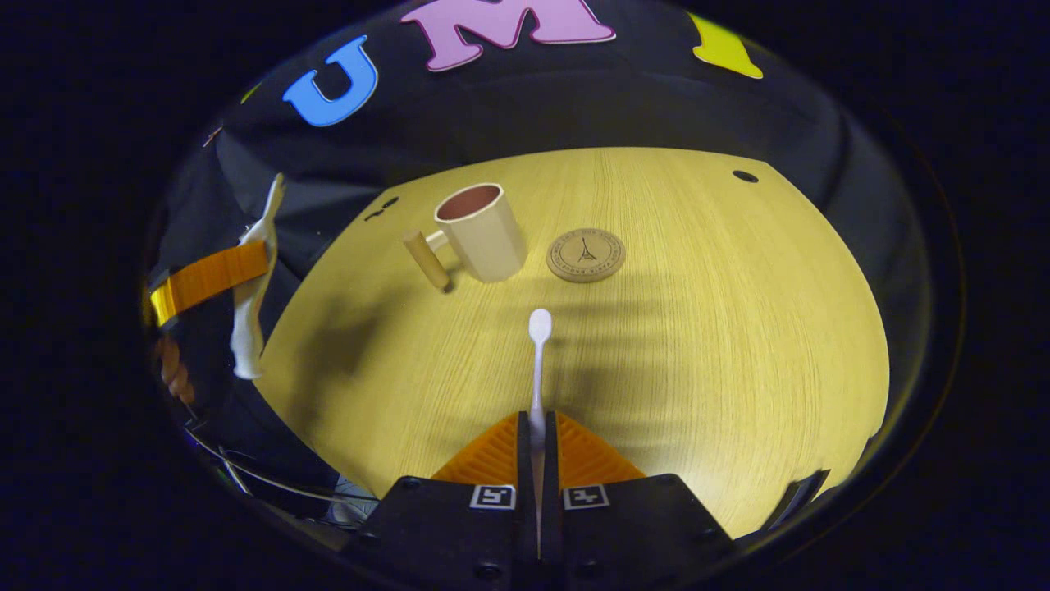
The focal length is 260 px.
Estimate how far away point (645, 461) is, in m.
0.152
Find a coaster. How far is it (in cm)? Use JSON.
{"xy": [585, 255], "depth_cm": 29.3}
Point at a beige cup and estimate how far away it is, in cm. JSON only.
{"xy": [476, 220], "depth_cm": 24.1}
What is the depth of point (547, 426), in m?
0.127
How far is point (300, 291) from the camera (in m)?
0.473
